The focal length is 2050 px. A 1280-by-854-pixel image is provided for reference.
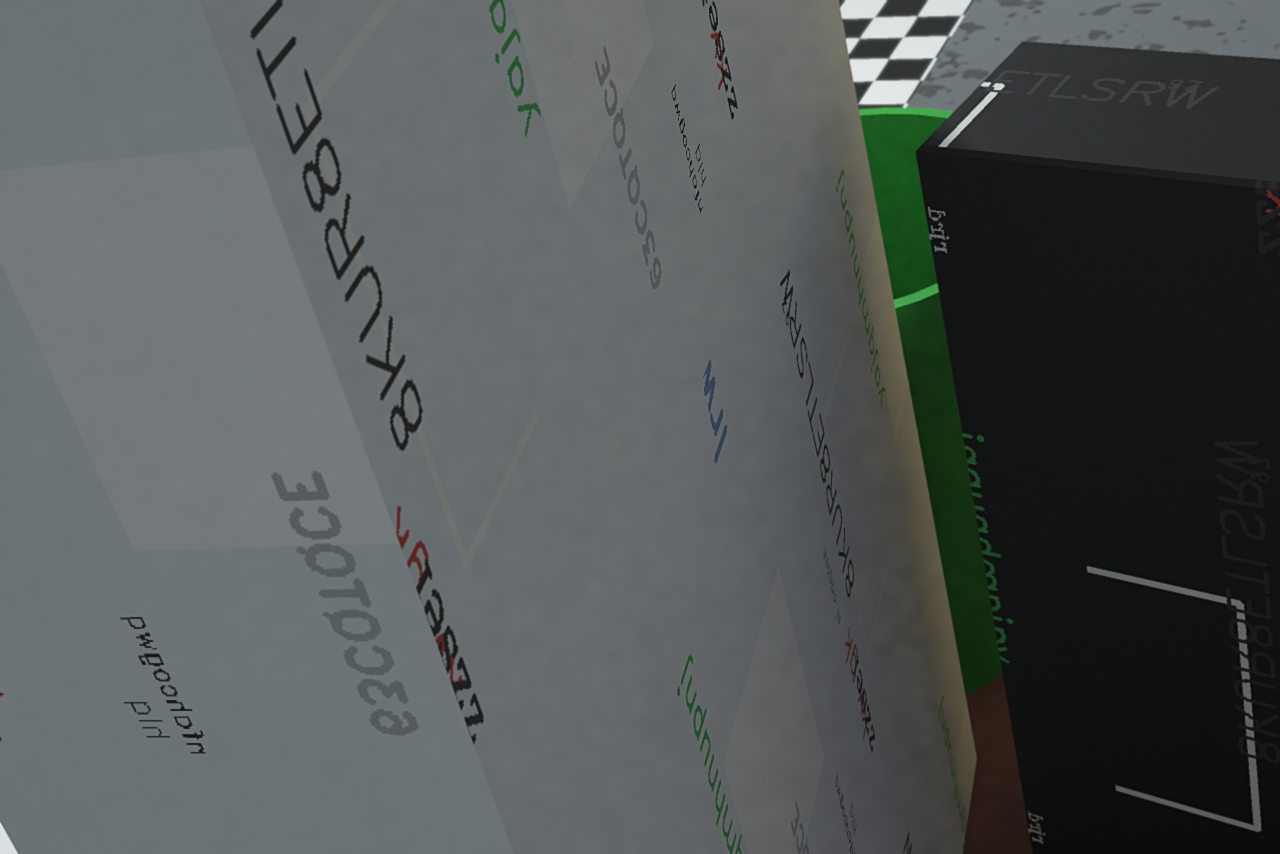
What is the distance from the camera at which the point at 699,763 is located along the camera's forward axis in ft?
0.829

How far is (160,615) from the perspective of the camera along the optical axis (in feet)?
0.612

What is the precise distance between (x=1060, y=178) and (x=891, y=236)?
0.560 feet

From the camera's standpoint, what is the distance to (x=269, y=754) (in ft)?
0.639

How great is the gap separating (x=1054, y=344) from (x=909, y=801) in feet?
0.324

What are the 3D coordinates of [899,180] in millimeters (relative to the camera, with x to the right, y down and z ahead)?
(59, -56, 464)

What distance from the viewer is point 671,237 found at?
0.251 metres

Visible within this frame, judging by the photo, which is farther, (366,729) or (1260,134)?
(1260,134)

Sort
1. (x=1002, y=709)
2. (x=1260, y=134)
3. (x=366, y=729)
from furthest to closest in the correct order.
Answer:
(x=1002, y=709)
(x=1260, y=134)
(x=366, y=729)

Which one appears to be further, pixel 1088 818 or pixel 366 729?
pixel 1088 818

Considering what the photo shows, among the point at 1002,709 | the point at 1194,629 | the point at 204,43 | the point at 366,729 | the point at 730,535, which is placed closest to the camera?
the point at 204,43

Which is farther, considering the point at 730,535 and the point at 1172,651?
the point at 1172,651

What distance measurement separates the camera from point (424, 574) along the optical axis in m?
0.179

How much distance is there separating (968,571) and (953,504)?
2.1 cm

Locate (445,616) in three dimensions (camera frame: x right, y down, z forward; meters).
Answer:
(-0.017, 0.017, 0.182)

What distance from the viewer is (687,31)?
0.261 meters

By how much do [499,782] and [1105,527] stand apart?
6.73 inches

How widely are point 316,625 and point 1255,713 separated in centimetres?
20.9

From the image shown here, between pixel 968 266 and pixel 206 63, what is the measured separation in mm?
191

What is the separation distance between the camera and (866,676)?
34.4 cm

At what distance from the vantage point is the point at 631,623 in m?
0.231

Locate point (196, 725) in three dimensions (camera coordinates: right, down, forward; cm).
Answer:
(-4.2, 2.8, 19.5)

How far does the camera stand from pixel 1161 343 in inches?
12.13
